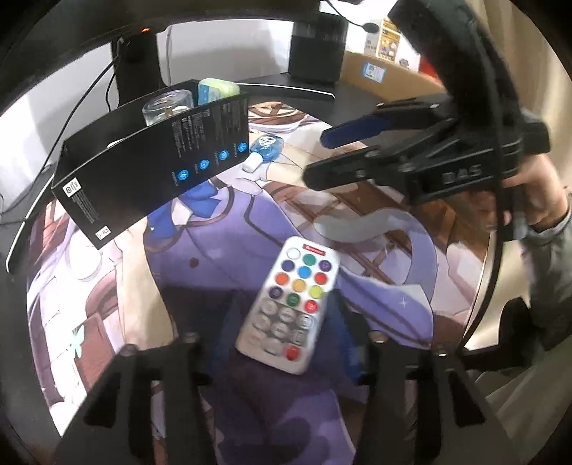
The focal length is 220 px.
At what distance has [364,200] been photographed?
19.1cm

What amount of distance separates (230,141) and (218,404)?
199 mm

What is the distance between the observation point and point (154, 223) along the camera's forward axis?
0.519ft

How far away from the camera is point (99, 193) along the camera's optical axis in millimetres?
114

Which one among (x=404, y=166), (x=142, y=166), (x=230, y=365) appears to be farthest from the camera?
(x=142, y=166)

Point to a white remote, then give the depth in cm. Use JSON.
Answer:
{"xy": [296, 287], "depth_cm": 13.3}

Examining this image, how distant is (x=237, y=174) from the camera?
7.81 inches

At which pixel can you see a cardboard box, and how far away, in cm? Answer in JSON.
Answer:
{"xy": [386, 74], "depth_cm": 40.3}

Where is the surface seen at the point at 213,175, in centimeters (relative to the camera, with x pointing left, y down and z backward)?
(6.7, -5.9, -19.3)

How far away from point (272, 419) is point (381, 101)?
2.002 feet

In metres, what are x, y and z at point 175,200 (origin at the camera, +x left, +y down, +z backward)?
(0.095, -0.033, -0.175)

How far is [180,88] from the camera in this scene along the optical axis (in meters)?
0.20

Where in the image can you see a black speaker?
(315, 47)

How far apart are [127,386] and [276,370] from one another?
80 mm

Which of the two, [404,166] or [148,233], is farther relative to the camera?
[148,233]

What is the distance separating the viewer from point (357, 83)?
0.48 metres

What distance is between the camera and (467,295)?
136 millimetres

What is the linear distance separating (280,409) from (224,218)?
138 millimetres

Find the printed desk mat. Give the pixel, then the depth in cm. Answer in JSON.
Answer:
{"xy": [200, 250], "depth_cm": 14.7}

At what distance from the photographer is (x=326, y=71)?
0.41 metres

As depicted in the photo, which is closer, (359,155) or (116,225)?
(359,155)
